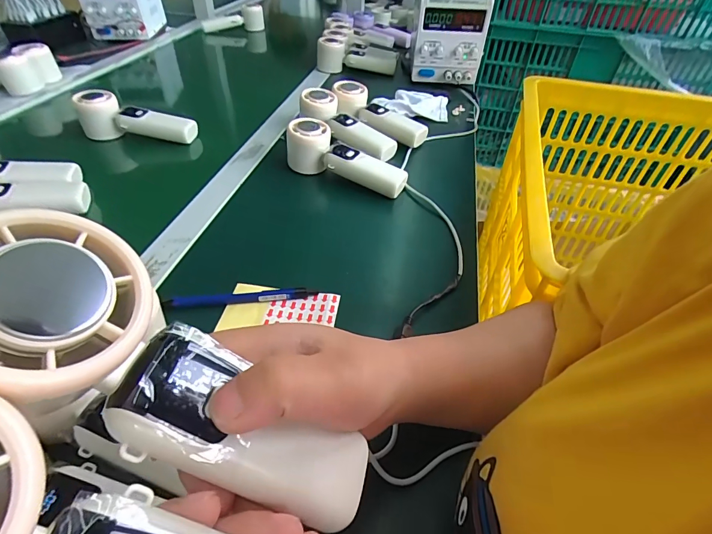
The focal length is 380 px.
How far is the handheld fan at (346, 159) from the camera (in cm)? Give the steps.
Edge pixels: (286, 141), (408, 174)
Actual size across the view ~ 16.2 cm
Size in pixels = sqrt((408 - 286)**2 + (174 - 141)**2) = 126 px
Distance = focal length * actual size / size in pixels = 380 * 16.2 / 126 = 48.9 cm
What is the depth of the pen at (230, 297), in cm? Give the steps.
Edge pixels: (162, 304), (318, 292)
Actual size across the view ~ 14.3 cm
Size in pixels = sqrt((318 - 162)**2 + (304 - 292)**2) = 156 px
Distance = focal length * actual size / size in pixels = 380 * 14.3 / 156 = 34.8 cm
